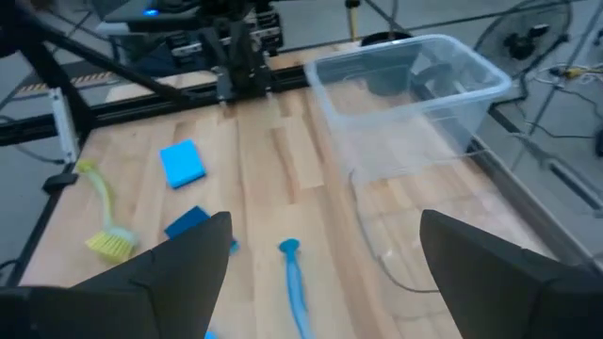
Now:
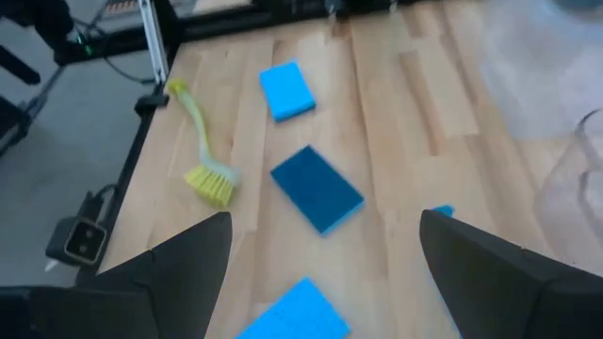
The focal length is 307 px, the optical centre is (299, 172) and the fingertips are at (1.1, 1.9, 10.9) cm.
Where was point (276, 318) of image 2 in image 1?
out of view
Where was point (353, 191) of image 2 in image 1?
[230, 237]
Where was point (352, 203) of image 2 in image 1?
[228, 246]
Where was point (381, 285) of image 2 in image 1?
[248, 308]
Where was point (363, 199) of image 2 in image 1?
[237, 241]
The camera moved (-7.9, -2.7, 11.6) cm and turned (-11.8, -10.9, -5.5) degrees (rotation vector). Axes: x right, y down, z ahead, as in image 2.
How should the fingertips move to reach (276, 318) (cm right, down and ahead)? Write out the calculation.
In image 1: out of view, so can't triangulate
Depth ≈ 28.2 cm
Right of the camera ≈ -2.1 cm
Down from the camera ≈ 13.6 cm
From the fingertips = (right, down, depth) − fingertips = (-2.1, 13.6, 28.2) − (1.1, 1.9, 10.9) = (-3.2, 11.7, 17.3) cm
Between the fingers? no
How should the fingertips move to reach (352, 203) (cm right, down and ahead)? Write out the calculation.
In image 1: (228, 246)
Lens distortion: small
With the camera's turn undone = (228, 246) rotated by (11.8, 10.9, 5.5) degrees = (285, 176)
Shift in x = 285 − 352 = -67 px
Pixels from centre = 285 − 299 = -14 px
Depth = (focal length × move right − pixels from centre × move ahead) / shift = (307 × (-7.9) − (-14) × 11.6) / (-67) = (-2425.3 − (-162.4)) / (-67) = -2262.9 / (-67) = 33.8 cm
Right of the camera = (x − centre x) × depth / focal length = (352 − 299) × 33.8 / 307 = 5.8 cm
Down from the camera = (y − centre y) × depth / focal length = (203 − 172) × 33.8 / 307 = 3.4 cm
From the fingertips = (right, down, depth) − fingertips = (5.8, 3.4, 33.8) − (1.1, 1.9, 10.9) = (4.7, 1.5, 22.9) cm
Between the fingers? no
